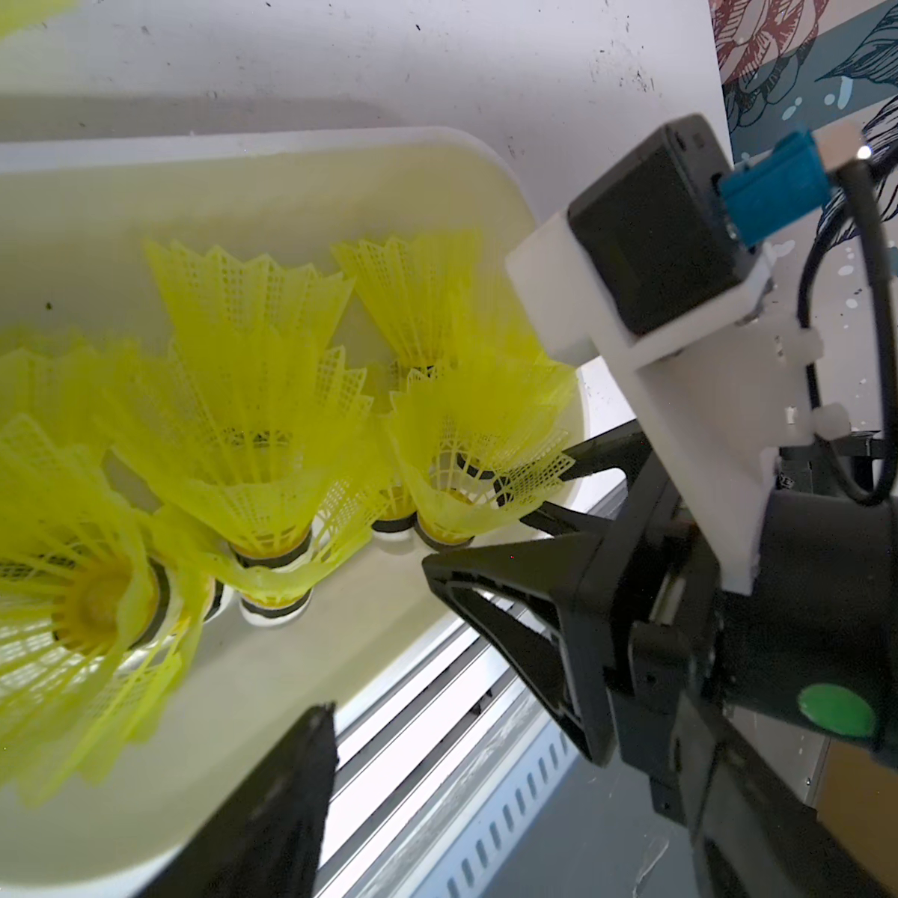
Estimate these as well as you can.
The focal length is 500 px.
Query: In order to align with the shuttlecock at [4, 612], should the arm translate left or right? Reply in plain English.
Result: The shuttlecock at [4, 612] is positioned to the gripper's left.
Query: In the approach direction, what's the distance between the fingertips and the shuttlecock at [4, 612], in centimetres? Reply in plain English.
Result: In the gripper's forward direction, the gap from the tips to the shuttlecock at [4, 612] measures 2.8 cm.
